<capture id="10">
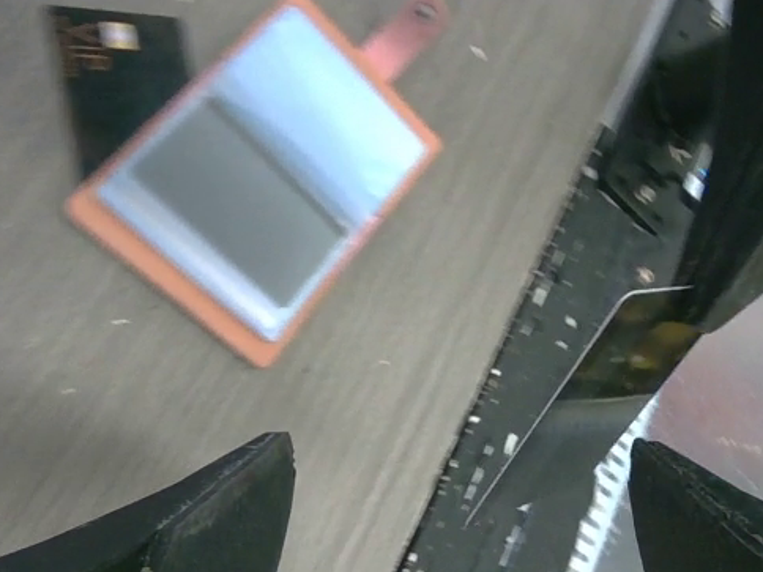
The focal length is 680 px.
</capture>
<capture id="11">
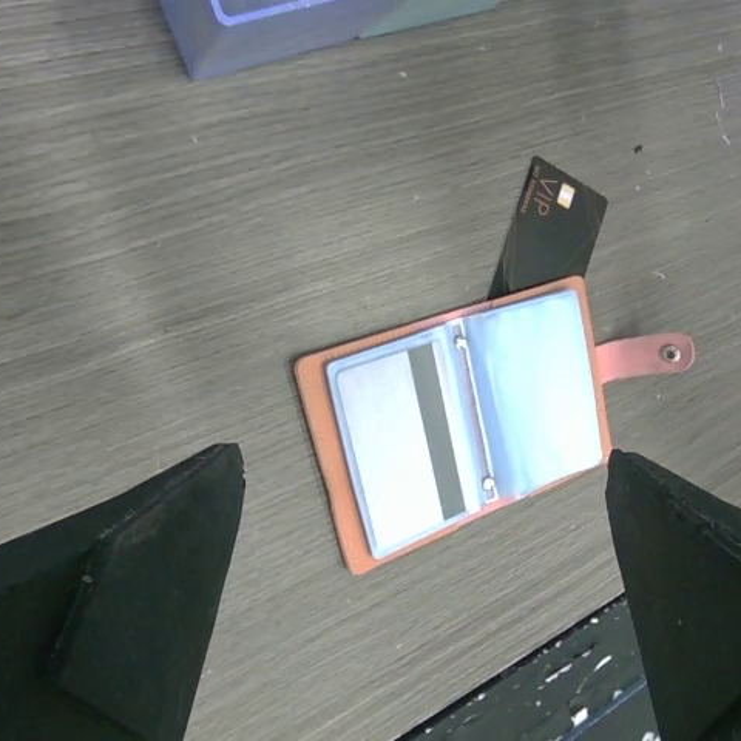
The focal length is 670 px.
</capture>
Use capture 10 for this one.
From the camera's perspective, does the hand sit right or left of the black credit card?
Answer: Right
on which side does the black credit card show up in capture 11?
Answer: Right
